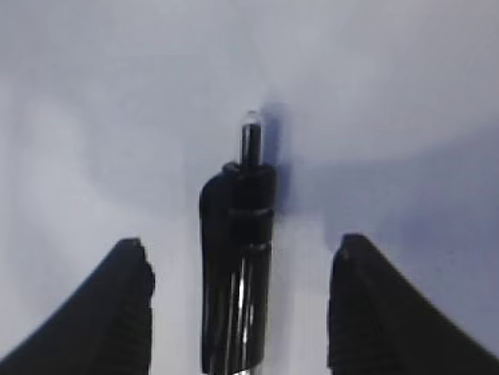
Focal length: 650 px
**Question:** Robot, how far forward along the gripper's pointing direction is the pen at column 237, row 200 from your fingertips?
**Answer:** 0.014 m

